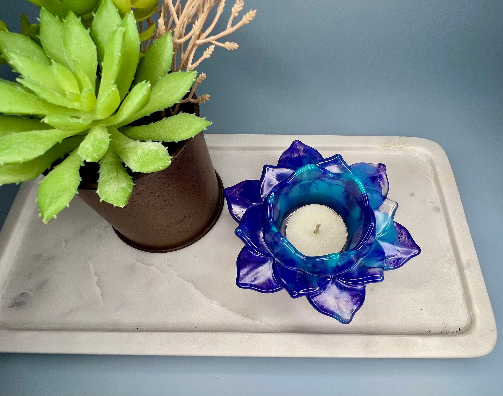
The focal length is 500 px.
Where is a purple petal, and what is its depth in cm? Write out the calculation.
Location: (339, 301)
Edge pixels: (310, 302), (364, 298)
Apparent span = √((364 - 310)² + (302 - 298)²) = 54 px
Real span ≈ 3.2 cm
Distance = focal length × real span / apparent span = 500 × 3.2 / 54 = 29.6 cm
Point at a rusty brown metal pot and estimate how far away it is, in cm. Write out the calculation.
Location: (167, 201)
Edge pixels: (113, 228), (218, 176)
Apparent span = √((218 - 113)² + (228 - 176)²) = 117 px
Real span ≈ 7.0 cm
Distance = focal length × real span / apparent span = 500 × 7.0 / 117 = 29.9 cm
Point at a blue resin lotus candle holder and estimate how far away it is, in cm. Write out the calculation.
Location: (333, 193)
Edge pixels: (227, 203), (416, 255)
Apparent span = √((416 - 227)² + (255 - 203)²) = 196 px
Real span ≈ 11.7 cm
Distance = focal length × real span / apparent span = 500 × 11.7 / 196 = 29.8 cm
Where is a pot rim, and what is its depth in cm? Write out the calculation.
Location: (144, 175)
Edge pixels: (78, 189), (202, 132)
Apparent span = √((202 - 78)² + (189 - 132)²) = 136 px
Real span ≈ 7.1 cm
Distance = focal length × real span / apparent span = 500 × 7.1 / 136 = 26.1 cm
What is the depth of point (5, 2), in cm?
39.1
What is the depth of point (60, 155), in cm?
26.0
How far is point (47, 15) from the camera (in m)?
0.248
